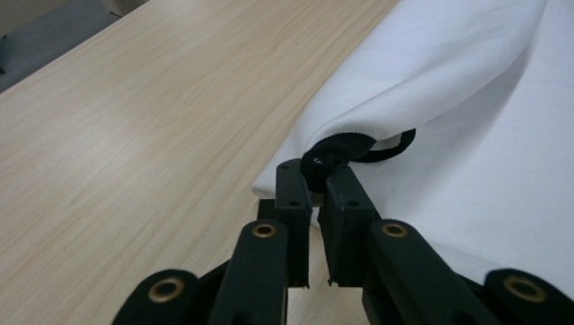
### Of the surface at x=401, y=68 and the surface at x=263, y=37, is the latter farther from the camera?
yes

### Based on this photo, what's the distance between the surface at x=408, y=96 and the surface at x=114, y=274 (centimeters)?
approx. 17.8 centimeters

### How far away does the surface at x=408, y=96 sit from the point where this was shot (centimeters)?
approx. 13.4 centimeters

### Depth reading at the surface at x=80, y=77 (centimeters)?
approx. 27.0 centimeters

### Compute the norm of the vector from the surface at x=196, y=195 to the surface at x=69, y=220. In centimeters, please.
approx. 8.3 centimeters

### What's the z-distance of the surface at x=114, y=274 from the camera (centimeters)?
approx. 16.0 centimeters

